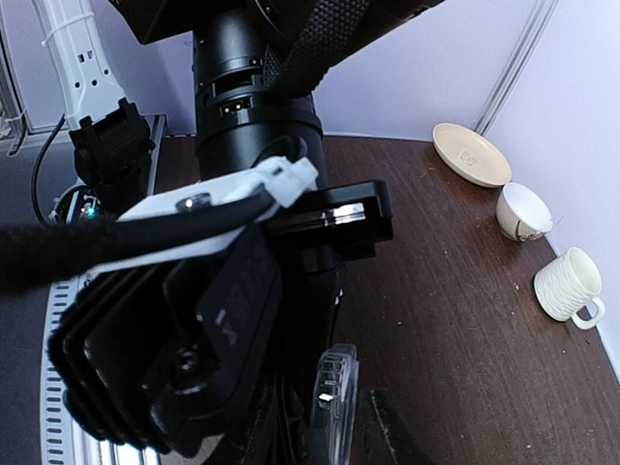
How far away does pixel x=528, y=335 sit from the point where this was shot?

about 40.1 centimetres

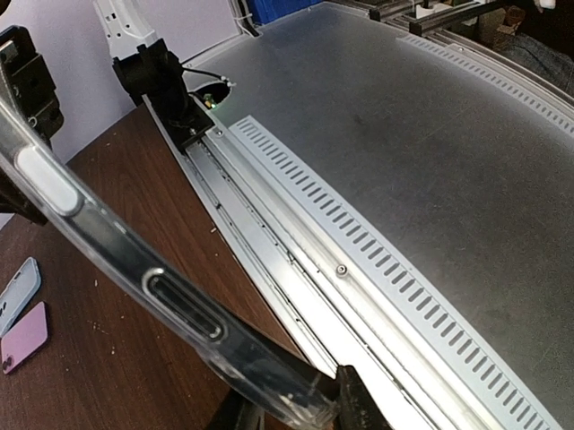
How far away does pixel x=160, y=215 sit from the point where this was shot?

about 37.0 centimetres

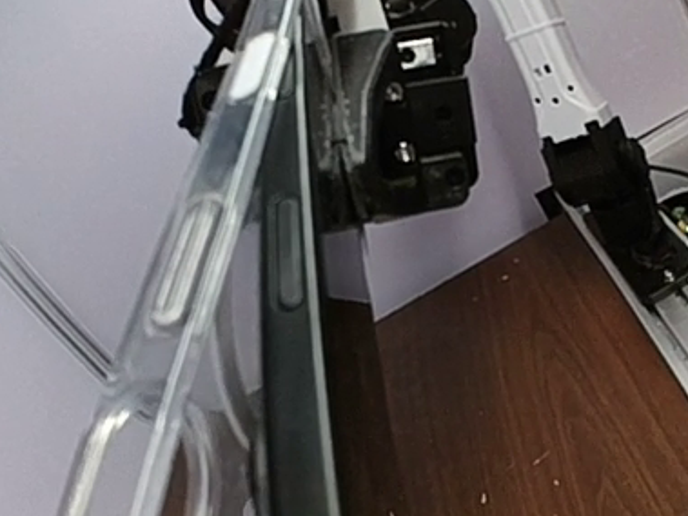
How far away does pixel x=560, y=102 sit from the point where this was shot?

about 50.2 centimetres

